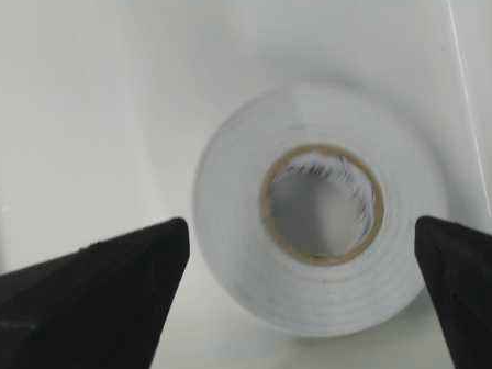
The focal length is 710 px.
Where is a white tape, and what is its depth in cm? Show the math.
Position in the image: (234, 201)
Edge pixels: (276, 327), (355, 92)
Size in pixels = sqrt((355 - 276)**2 + (327 - 92)**2) = 248 px
Actual size ~ 7.5 cm
Distance from the camera = focal length * actual size / size in pixels = 710 * 7.5 / 248 = 21.5 cm
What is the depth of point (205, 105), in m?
0.228
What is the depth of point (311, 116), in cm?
21.4
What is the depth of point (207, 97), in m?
0.229
